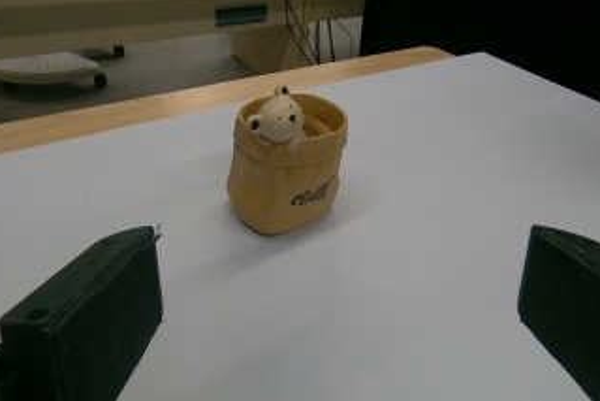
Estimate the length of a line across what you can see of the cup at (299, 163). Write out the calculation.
Real span ≈ 7.5 cm
Edges: (232, 155), (338, 168)
Span in pixels = sqrt((338 - 232)^2 + (168 - 155)^2) = 107 px
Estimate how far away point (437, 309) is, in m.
0.26
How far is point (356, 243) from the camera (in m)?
0.30
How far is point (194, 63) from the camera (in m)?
2.05
